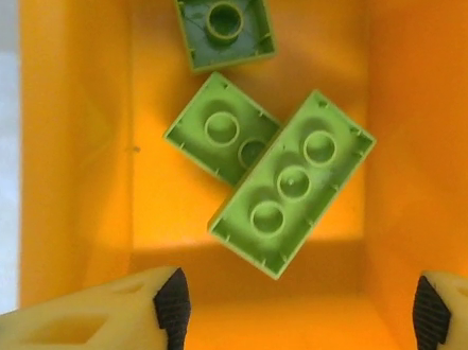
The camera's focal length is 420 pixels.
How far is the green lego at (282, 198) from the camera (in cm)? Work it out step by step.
Physical span: about 6.3 cm
Endpoints: (240, 255), (346, 116)
Apparent span = sqrt((346 - 240)^2 + (255 - 116)^2) = 175 px
Depth = focal length * physical span / apparent span = 420 * 6.3 / 175 = 15.1 cm
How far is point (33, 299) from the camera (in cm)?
8.9
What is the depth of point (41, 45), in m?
0.086
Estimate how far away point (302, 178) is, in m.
0.154
